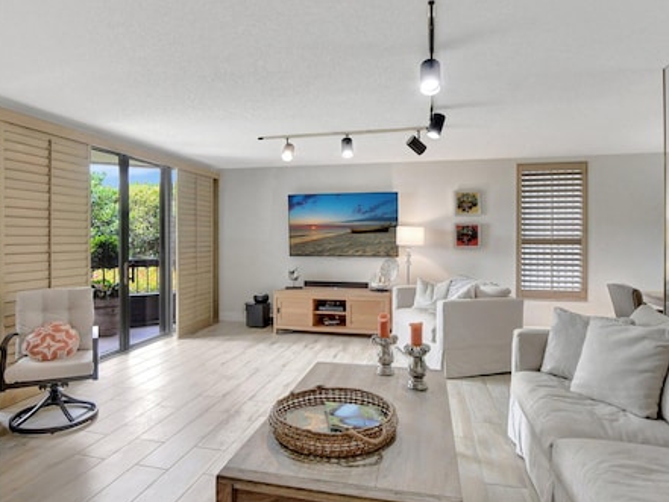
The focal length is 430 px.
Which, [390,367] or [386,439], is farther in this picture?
[390,367]

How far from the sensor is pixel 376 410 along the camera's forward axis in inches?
72.6

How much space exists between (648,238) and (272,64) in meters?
5.28

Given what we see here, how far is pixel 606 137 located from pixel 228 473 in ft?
16.2

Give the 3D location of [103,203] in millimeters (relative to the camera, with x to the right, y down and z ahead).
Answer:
(-2598, -529, 4831)

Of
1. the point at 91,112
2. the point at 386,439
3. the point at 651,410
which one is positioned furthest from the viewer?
the point at 91,112

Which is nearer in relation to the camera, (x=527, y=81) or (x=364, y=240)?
(x=527, y=81)

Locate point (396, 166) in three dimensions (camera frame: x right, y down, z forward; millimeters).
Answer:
(867, -1188, 6056)

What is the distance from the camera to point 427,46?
7.92ft

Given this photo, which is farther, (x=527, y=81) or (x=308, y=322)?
(x=308, y=322)

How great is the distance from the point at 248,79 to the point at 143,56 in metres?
0.66

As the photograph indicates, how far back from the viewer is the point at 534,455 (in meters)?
2.15

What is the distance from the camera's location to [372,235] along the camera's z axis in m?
6.10

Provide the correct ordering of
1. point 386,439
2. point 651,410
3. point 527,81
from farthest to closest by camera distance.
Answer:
point 527,81, point 651,410, point 386,439

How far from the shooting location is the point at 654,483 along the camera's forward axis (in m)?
1.49

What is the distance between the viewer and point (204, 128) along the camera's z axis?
13.6 ft

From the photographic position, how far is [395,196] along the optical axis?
603cm

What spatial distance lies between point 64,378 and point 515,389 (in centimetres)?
295

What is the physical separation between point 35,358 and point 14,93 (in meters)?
1.93

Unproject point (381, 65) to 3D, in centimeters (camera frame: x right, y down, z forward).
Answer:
(29, -115, 267)

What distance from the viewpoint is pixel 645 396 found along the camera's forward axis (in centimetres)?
203

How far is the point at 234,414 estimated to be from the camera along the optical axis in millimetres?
3138

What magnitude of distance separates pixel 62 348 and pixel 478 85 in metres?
3.51
